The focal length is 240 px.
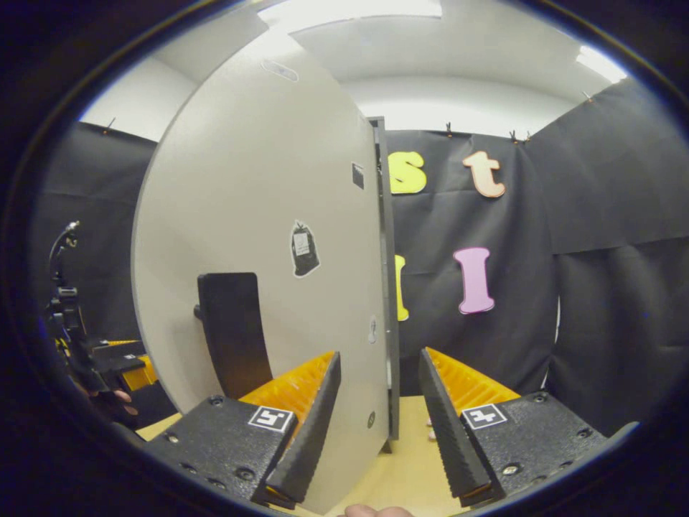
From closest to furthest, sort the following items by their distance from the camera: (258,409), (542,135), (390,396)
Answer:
(258,409) < (390,396) < (542,135)

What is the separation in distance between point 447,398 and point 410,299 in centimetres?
78.7

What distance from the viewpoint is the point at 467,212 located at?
2.790 ft

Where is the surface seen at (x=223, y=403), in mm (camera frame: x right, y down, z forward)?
(-56, 70, 70)

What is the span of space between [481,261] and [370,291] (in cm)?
67.8

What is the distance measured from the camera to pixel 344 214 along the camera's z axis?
28.9 cm

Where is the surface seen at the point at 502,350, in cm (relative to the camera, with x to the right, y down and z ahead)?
(67.6, 45.8, 75.6)

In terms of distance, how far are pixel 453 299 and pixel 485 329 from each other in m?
0.222

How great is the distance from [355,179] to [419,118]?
3.401 feet

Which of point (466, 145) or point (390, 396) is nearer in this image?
point (390, 396)

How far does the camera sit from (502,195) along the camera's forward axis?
0.811 meters

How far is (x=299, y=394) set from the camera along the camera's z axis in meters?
0.099

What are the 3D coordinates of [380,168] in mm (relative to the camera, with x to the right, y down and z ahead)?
(66, -200, 415)

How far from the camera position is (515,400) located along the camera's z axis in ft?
0.190

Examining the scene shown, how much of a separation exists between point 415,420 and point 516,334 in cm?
60.7

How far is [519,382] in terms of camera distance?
71.7cm

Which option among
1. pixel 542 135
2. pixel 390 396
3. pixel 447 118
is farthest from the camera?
pixel 447 118

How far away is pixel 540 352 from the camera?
2.293ft

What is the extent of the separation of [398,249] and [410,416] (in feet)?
2.336

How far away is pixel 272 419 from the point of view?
0.212ft

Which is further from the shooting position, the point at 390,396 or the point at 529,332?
the point at 529,332

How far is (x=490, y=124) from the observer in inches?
33.49

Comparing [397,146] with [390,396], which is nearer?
[390,396]
